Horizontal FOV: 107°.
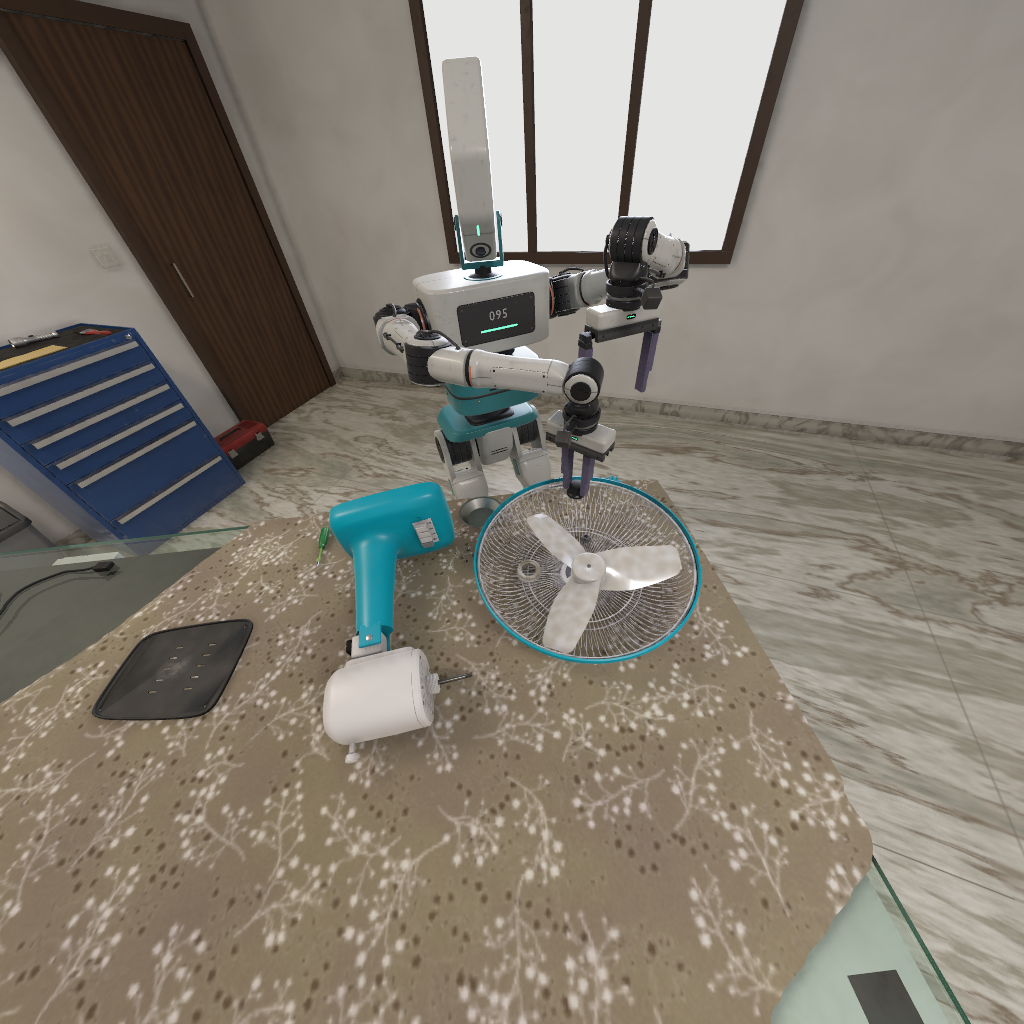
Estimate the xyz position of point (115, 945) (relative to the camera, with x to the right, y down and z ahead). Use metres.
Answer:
(-0.512, 0.560, 0.486)

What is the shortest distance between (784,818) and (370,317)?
3.64m

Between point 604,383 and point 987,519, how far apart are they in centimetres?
212.2

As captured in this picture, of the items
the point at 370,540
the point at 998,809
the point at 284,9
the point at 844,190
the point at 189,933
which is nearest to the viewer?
the point at 189,933

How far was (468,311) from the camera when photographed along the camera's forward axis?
899 millimetres

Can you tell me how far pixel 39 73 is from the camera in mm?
1687

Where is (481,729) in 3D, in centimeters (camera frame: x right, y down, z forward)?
(-5.2, 37.0, 63.9)

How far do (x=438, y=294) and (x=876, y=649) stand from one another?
1.94m

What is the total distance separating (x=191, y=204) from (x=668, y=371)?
123.82 inches

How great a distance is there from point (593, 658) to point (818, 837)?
364 millimetres

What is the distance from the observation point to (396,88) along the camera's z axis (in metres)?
2.08

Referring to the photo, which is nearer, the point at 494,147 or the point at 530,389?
the point at 530,389

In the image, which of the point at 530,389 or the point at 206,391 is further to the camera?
the point at 206,391

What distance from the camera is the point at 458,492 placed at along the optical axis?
1.33 metres

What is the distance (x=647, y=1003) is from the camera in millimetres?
421

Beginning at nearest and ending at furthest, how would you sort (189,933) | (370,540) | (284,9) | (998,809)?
(189,933)
(370,540)
(998,809)
(284,9)

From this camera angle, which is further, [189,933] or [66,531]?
[66,531]

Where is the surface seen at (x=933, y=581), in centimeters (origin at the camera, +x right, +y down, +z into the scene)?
(180.9, 29.8, 161.5)

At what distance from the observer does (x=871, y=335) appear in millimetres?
2033

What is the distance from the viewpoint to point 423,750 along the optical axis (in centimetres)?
62.3

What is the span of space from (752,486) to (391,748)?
2227 mm

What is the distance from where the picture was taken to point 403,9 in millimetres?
1868

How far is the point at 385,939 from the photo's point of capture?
0.47 meters
